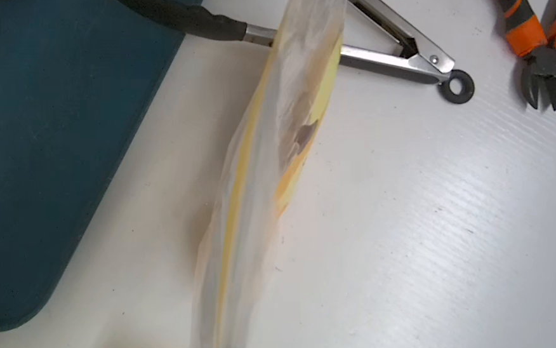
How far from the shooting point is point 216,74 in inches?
11.58

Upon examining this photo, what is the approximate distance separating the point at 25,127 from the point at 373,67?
0.24 m

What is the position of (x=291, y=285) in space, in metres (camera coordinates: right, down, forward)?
(0.006, 0.065, 0.282)

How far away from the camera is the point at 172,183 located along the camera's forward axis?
0.28 m

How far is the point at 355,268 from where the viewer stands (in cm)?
28.9

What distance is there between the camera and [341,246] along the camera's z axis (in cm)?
29.0

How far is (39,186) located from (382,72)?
245 millimetres

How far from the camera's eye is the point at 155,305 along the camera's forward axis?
269 millimetres

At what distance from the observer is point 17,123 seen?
267 millimetres

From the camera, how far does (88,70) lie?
27.8 centimetres

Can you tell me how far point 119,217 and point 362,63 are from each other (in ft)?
0.63

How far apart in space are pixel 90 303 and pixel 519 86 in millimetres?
323

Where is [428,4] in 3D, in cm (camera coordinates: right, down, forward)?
(10.8, -11.9, 32.3)

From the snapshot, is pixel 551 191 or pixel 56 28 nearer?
pixel 56 28

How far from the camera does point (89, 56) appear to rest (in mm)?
280

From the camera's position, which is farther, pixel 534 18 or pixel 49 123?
pixel 534 18

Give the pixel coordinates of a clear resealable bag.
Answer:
[299, 98]

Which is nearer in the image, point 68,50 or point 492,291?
point 68,50
